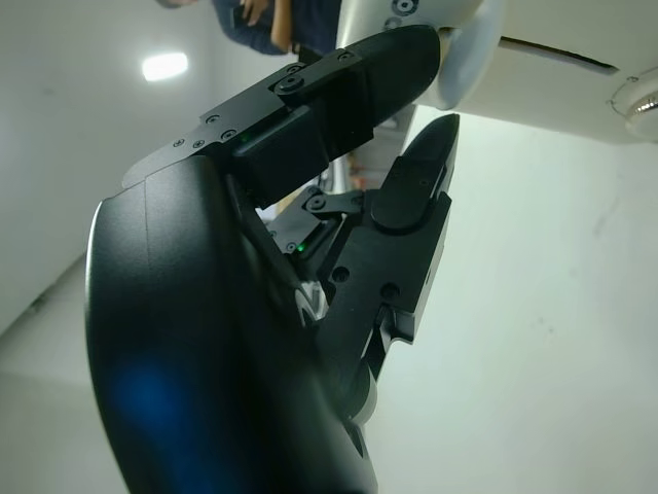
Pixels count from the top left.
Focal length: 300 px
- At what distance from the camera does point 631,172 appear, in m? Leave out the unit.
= 0.157
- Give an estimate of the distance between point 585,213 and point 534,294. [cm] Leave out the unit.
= 6.5
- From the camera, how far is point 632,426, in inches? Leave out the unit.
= 5.7
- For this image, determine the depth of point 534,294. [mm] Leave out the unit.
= 216
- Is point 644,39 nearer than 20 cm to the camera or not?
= Yep
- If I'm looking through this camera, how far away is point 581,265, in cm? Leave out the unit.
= 18.2
